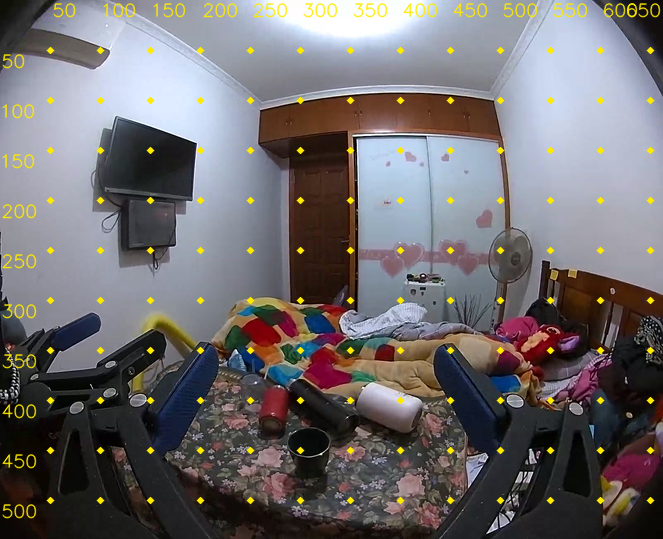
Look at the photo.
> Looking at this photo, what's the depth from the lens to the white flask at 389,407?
approximately 0.47 m
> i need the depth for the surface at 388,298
approximately 2.39 m
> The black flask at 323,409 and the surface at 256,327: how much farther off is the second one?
approximately 0.59 m
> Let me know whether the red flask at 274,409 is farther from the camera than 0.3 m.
yes
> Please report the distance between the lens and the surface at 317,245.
approximately 3.14 m
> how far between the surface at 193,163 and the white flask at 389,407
approximately 1.85 m
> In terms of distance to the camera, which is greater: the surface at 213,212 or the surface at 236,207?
the surface at 236,207
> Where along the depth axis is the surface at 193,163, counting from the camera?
approximately 1.54 m
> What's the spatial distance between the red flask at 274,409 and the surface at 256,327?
approximately 0.63 m
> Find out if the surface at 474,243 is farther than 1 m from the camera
yes
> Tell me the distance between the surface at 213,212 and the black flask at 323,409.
approximately 1.89 m
